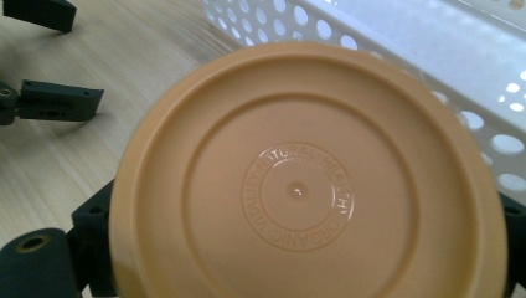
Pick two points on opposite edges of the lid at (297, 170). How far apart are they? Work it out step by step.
Actual size: about 9.3 cm
Edge pixels: (119, 170), (486, 170)
Size in the image = 486 - 119 = 367 px
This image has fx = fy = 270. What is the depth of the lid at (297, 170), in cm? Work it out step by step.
Depth = focal length * actual size / size in the image = 270 * 9.3 / 367 = 6.8 cm
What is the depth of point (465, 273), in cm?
6.0
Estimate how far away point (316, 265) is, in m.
0.067
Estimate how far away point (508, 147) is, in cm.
9.7
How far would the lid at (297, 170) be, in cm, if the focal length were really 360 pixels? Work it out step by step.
Depth = focal length * actual size / size in the image = 360 * 9.3 / 367 = 9.1 cm
